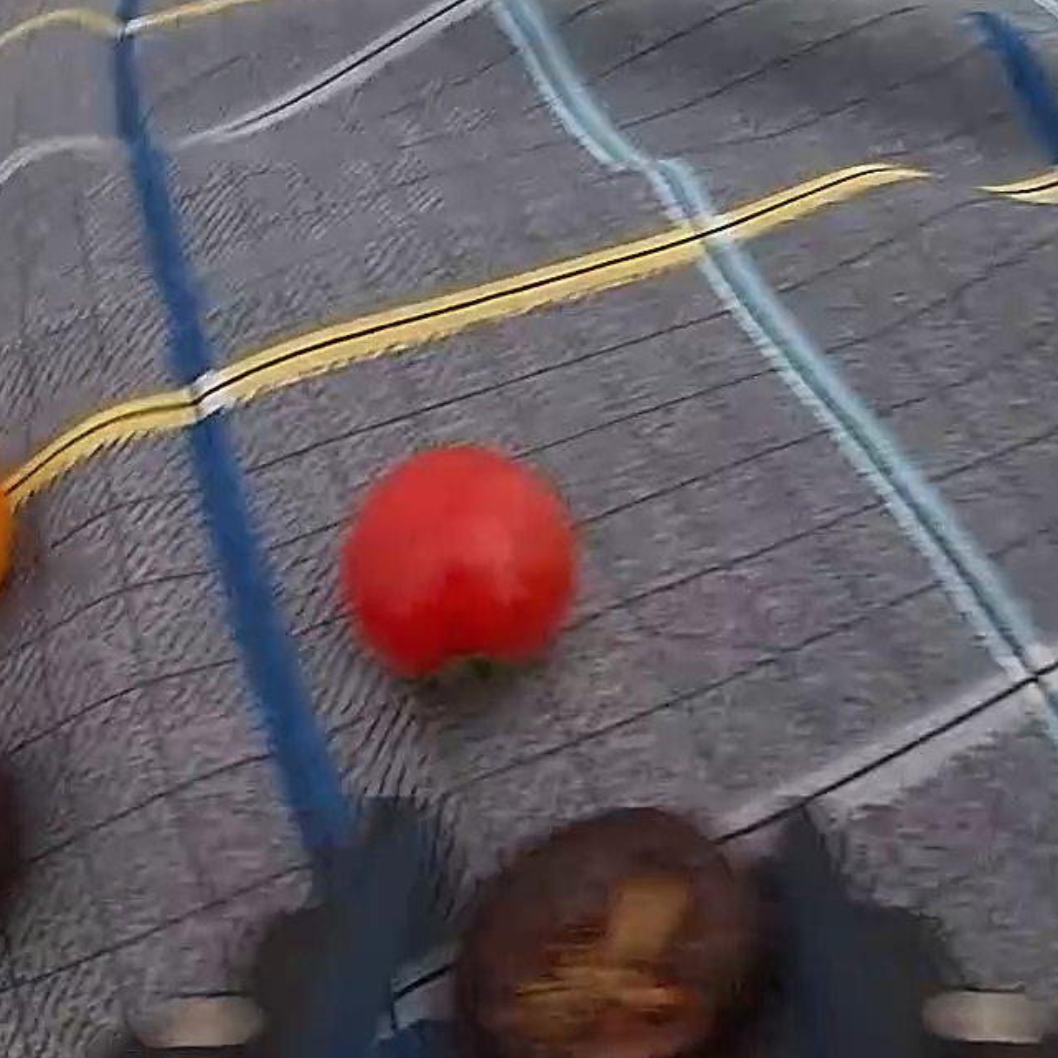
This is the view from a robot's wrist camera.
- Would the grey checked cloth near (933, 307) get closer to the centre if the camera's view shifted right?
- Yes.
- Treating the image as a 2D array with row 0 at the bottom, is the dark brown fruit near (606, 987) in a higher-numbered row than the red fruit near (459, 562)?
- No.
